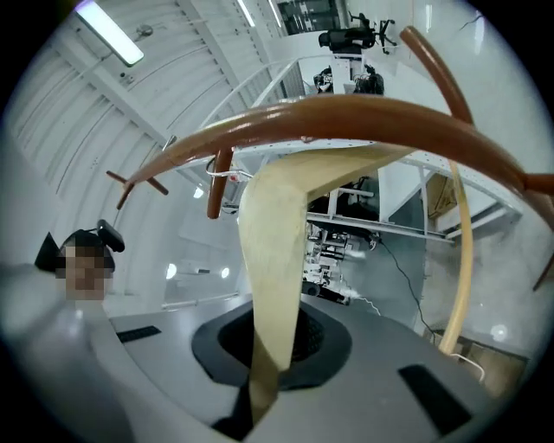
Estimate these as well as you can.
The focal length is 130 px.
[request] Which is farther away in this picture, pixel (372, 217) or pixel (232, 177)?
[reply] Pixel (372, 217) is more distant.
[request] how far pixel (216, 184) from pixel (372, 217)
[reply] Best guess: 179.0 centimetres.
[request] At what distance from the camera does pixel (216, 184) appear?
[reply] Depth: 12.7 centimetres.
